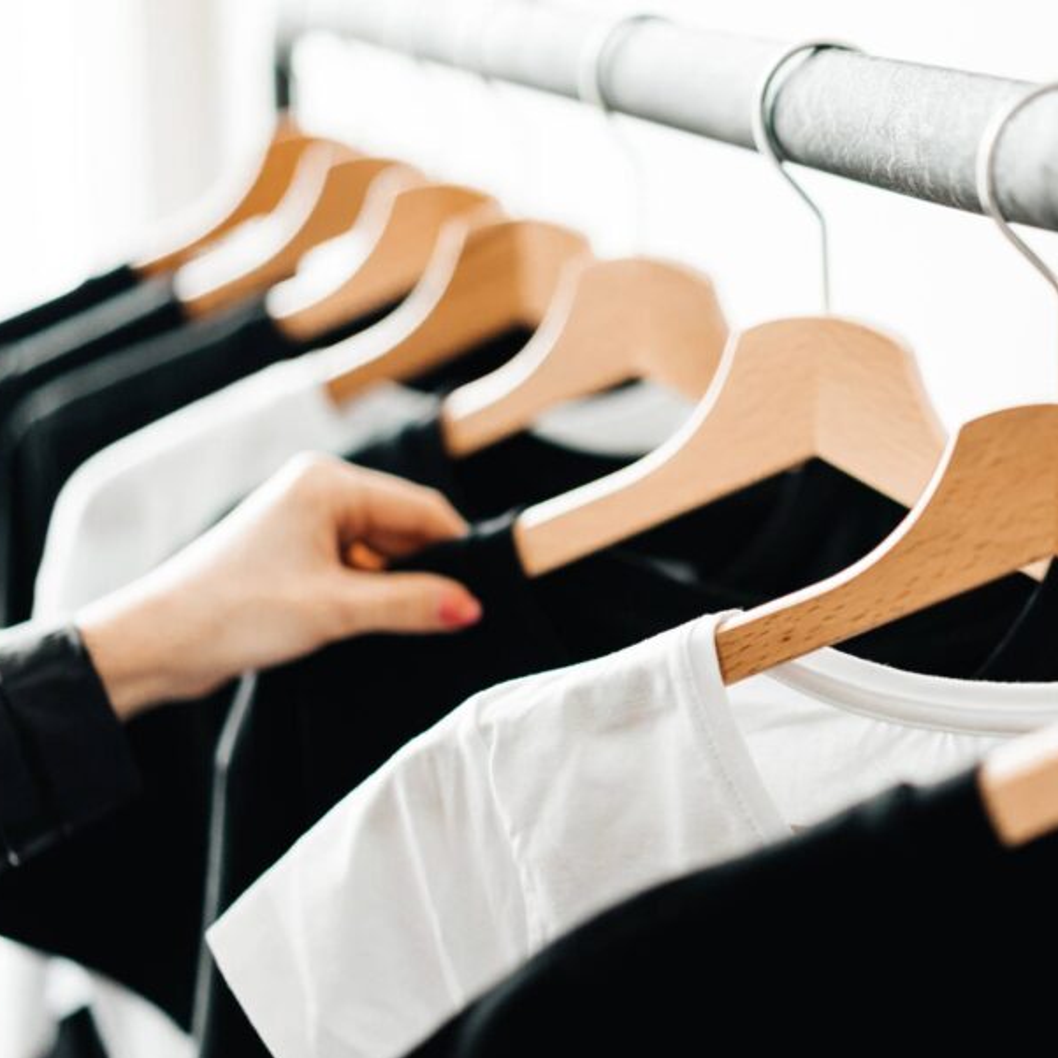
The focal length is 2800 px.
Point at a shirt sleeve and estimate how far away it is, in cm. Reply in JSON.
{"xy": [380, 918], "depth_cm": 128.9}
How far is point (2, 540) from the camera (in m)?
1.766
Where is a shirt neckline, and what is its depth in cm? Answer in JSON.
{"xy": [888, 707], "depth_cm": 133.6}
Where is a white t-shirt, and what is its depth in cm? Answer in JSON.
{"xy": [693, 805], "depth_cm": 127.0}
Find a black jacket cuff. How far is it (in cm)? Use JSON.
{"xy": [37, 735], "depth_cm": 148.8}
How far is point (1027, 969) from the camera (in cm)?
110.8
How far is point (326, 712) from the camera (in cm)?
145.6
